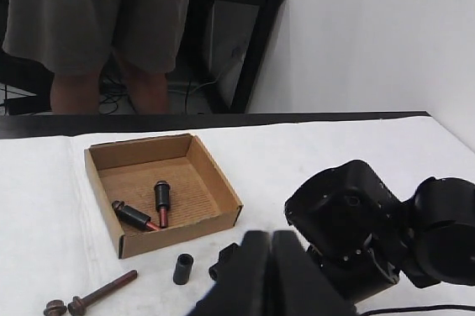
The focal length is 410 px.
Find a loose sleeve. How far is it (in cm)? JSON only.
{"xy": [182, 268], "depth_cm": 44.3}
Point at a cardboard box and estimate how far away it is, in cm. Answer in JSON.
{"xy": [101, 194], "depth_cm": 48.0}
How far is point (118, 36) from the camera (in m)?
1.086
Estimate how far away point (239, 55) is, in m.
1.874
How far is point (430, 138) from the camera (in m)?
0.900
